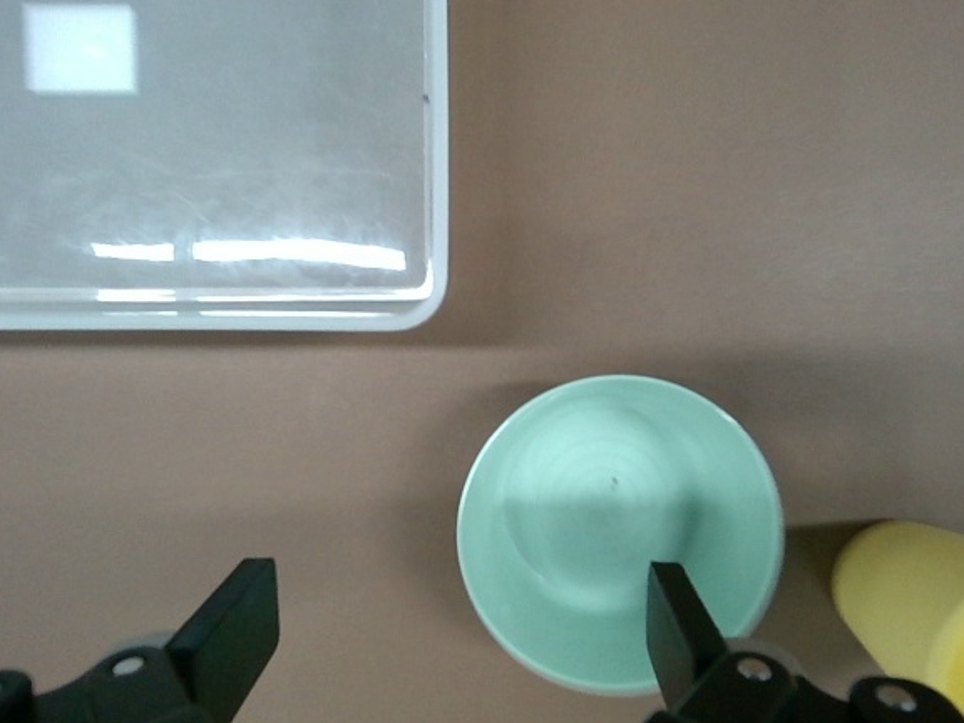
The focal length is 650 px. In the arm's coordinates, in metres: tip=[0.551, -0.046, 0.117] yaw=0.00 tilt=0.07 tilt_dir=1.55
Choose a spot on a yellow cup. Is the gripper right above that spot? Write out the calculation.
Yellow cup: at (934, 599)
Spot straight below the gripper: (476, 509)
Error right in the image ~ 0.160 m
Error up in the image ~ -0.025 m
Image right, in the arm's axes = (cos(yaw), sin(yaw)) = (cos(0.00), sin(0.00)) = (1.000, 0.000)
Image up, in the arm's axes = (-sin(yaw), cos(yaw)) = (0.000, 1.000)
Move = error right * image right + error up * image up = 0.160 * (1.000, 0.000) + (-0.025) * (0.000, 1.000) = (0.160, -0.025) m
New position = tip + move = (0.551, -0.046) + (0.160, -0.025) = (0.711, -0.071) m
Length of the move = sqrt(0.160**2 + (-0.025)**2) = 0.162 m
Lined up (within 0.02 m)? 0.162 >= 0.02, so no
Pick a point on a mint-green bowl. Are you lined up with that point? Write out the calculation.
Mint-green bowl: at (618, 474)
Spot straight below the gripper: (476, 509)
Error right in the image ~ 0.061 m
Error up in the image ~ 0.009 m
Image right, in the arm's axes = (cos(yaw), sin(yaw)) = (cos(0.00), sin(0.00)) = (1.000, 0.000)
Image up, in the arm's axes = (-sin(yaw), cos(yaw)) = (0.000, 1.000)
Move = error right * image right + error up * image up = 0.061 * (1.000, 0.000) + 0.009 * (0.000, 1.000) = (0.061, 0.009) m
New position = tip + move = (0.551, -0.046) + (0.061, 0.009) = (0.612, -0.037) m
Length of the move = sqrt(0.061**2 + 0.009**2) = 0.062 m
Lined up (within 0.02 m)? 0.062 >= 0.02, so no
